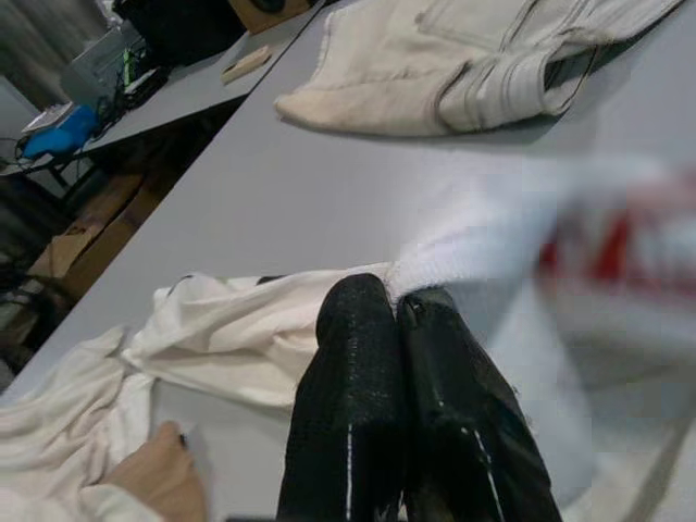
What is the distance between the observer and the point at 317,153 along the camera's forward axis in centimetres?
53.7

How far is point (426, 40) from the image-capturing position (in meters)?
0.514

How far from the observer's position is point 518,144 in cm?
37.2

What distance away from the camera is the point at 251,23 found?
1.054 meters

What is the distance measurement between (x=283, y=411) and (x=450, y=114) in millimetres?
296

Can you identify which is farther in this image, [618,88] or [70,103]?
[70,103]

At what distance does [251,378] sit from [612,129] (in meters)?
0.335

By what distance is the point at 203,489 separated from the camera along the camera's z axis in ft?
0.984

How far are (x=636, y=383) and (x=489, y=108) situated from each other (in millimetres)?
248

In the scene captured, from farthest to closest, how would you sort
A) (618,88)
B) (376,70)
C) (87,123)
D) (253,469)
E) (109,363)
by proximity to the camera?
(87,123), (376,70), (109,363), (618,88), (253,469)

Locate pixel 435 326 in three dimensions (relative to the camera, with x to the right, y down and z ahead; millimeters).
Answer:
(13, 10, 70)

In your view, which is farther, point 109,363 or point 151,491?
point 109,363

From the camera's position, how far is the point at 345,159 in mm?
496

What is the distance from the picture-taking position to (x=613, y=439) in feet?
0.670

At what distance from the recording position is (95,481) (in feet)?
1.100

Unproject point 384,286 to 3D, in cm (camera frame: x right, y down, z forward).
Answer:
(0.6, 0.5, 8.6)

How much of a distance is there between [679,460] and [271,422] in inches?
9.30

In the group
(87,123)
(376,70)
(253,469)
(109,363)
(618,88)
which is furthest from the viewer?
(87,123)

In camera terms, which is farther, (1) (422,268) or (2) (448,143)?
(2) (448,143)

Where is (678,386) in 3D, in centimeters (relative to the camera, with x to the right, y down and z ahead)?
(15.4, 5.8, 20.4)

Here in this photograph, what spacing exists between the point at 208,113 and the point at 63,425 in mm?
669

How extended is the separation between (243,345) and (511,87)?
0.294 metres

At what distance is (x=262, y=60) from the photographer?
2.903 ft
